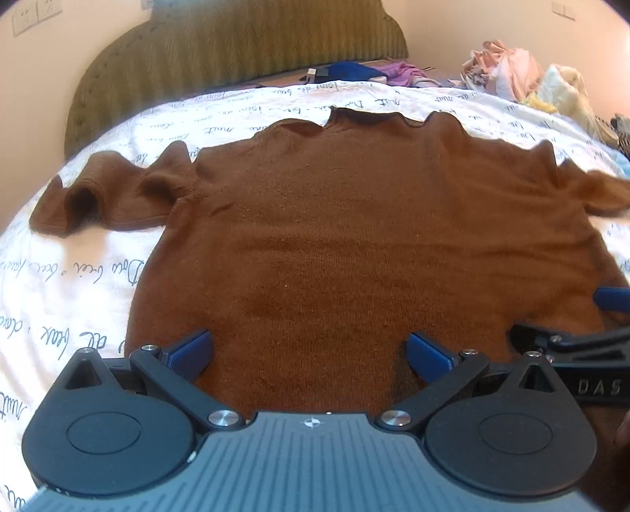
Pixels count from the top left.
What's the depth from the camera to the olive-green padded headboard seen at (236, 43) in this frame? From the lens, the olive-green padded headboard seen at (236, 43) is about 82.7 centimeters away.
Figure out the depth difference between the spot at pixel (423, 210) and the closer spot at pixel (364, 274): The additional distance from the camera to the spot at pixel (423, 210), beyond the spot at pixel (364, 274), is 4.4 centimeters.
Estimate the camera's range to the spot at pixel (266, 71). In this image, the depth of the spot at pixel (266, 71) is roughly 99.4 centimeters.
